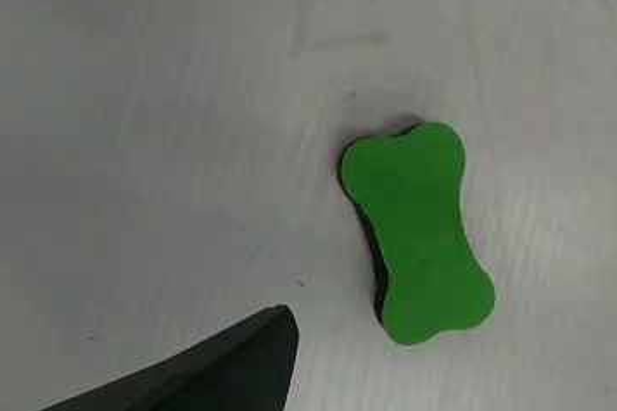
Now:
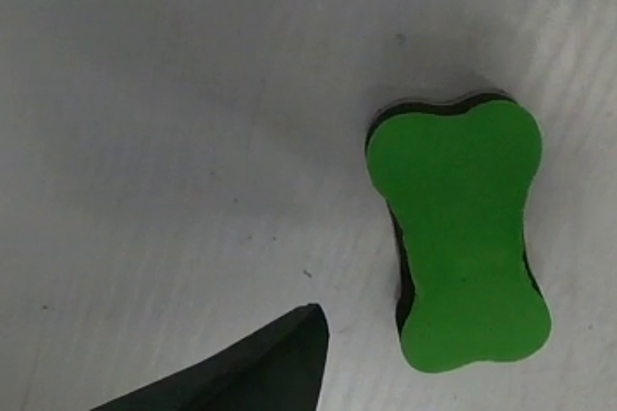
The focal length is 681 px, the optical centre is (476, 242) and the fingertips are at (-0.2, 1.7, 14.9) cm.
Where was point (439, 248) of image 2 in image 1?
[402, 237]
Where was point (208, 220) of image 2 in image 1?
[220, 248]
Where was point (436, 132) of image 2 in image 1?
[389, 148]
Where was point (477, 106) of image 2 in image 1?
[415, 128]
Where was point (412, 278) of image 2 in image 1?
[385, 264]
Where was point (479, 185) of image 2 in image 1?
[425, 184]
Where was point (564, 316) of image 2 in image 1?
[504, 297]
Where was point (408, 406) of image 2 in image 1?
[394, 383]
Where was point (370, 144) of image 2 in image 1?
[341, 165]
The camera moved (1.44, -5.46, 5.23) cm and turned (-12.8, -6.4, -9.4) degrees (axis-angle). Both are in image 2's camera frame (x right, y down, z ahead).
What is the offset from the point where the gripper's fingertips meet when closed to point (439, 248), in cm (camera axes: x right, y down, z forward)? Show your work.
In image 1: (402, 237)
Lens distortion: small
Corrected for the turn = (402, 237) rotated by (12.8, 6.4, 9.4) degrees = (492, 77)
Parallax in y = 77 - 248 = -171 px
Pixels from centre = 77 - 242 = -165 px
Depth = (focal length × move down - pixels from centre × move ahead) / parallax = (681 × (-5.46) - (-165) × 5.23) / (-171) = (-3718.26 - (-862.95)) / (-171) = -2855.31 / (-171) = 16.7 cm
Right of the camera = (x - centre x) × depth / focal length = (439 - 476) × 16.7 / 681 = -0.9 cm
Down from the camera = (y - centre y) × depth / focal length = (248 - 242) × 16.7 / 681 = 0.1 cm
From the fingertips = (right, down, depth) - fingertips = (-0.9, 0.1, 16.7) - (-0.2, 1.7, 14.9) = (-0.7, -1.6, 1.8) cm
Is that point where the fingertips would close? no
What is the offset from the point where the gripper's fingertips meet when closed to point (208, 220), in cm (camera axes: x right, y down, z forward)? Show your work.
In image 1: (220, 248)
Lens distortion: small
Corrected for the turn = (220, 248) rotated by (12.8, 6.4, 9.4) degrees = (312, 61)
Parallax in y = 61 - 220 = -159 px
Pixels from centre = 61 - 242 = -181 px
Depth = (focal length × move down - pixels from centre × move ahead) / parallax = (681 × (-5.46) - (-181) × 5.23) / (-159) = (-3718.26 - (-946.63)) / (-159) = -2771.63 / (-159) = 17.4 cm
Right of the camera = (x - centre x) × depth / focal length = (208 - 476) × 17.4 / 681 = -6.8 cm
Down from the camera = (y - centre y) × depth / focal length = (220 - 242) × 17.4 / 681 = -0.6 cm
From the fingertips = (right, down, depth) - fingertips = (-6.8, -0.6, 17.4) - (-0.2, 1.7, 14.9) = (-6.6, -2.3, 2.5) cm
Is that point where the fingertips would close? no
